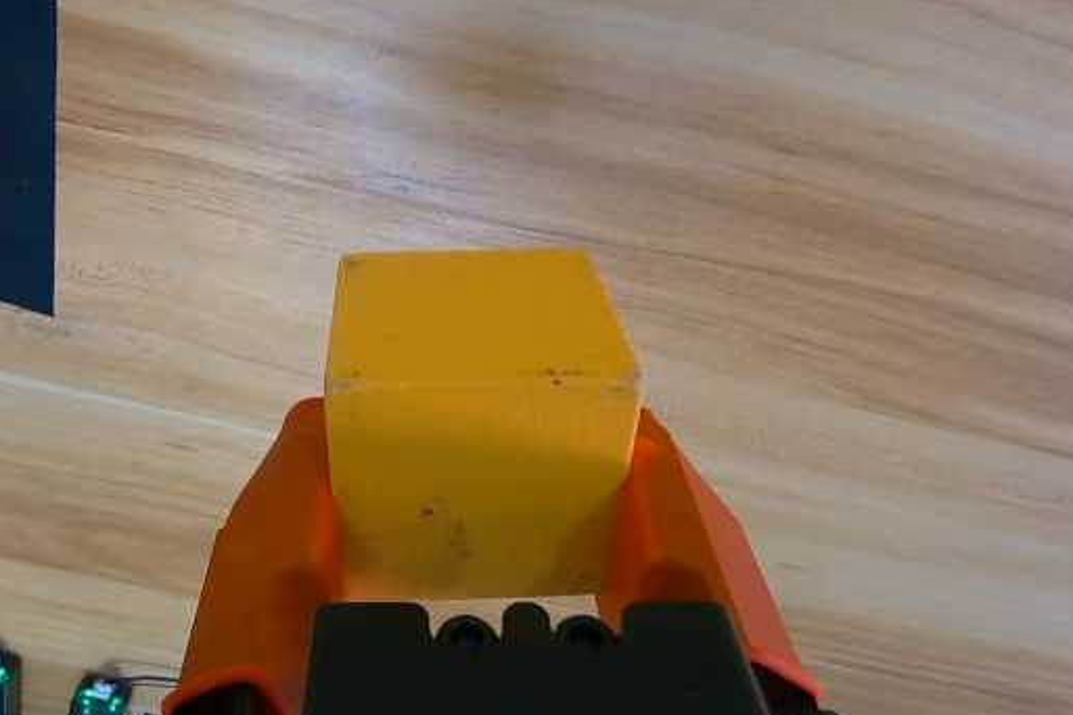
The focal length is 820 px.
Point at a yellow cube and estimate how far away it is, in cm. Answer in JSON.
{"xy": [482, 366], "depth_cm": 11.2}
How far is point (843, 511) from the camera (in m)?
0.301
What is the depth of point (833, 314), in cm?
26.2
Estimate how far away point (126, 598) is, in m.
0.342
